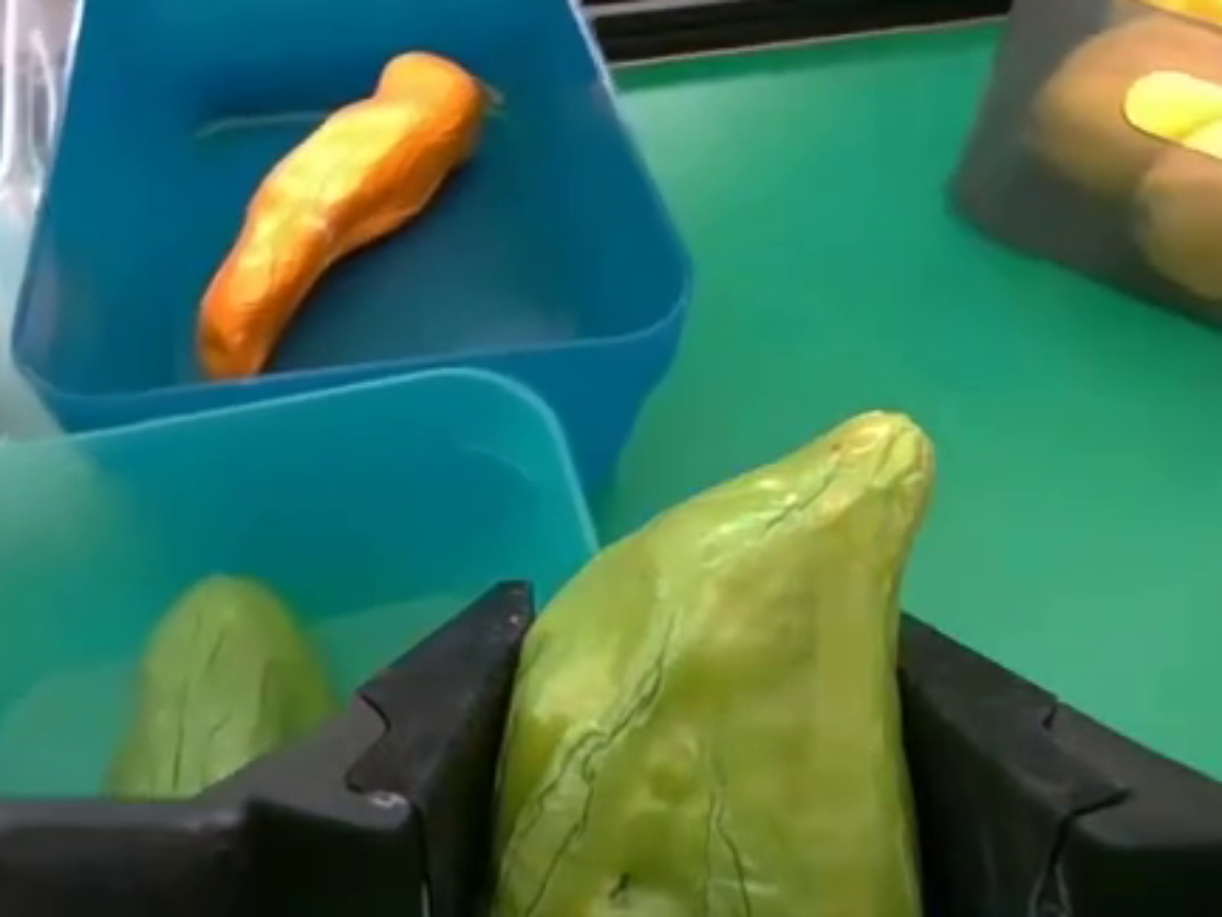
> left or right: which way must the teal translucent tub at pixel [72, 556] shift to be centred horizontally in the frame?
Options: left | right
right
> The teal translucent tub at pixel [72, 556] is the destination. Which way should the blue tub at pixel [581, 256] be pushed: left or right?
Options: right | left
left
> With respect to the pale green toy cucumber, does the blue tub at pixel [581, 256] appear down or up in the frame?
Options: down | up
up
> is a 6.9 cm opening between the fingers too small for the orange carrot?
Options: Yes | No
No
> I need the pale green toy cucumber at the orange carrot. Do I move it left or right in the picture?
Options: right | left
left
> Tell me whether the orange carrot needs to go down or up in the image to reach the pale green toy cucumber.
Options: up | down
down
